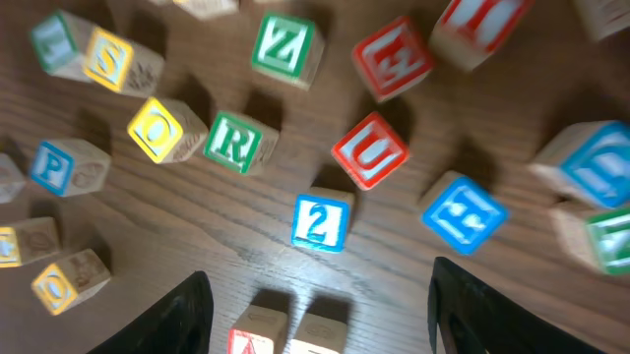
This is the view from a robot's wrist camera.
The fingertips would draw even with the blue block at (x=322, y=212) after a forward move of 7.8 centimeters.
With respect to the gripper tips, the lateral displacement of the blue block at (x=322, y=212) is 0.5 centimeters right.
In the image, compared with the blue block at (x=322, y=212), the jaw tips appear lower.
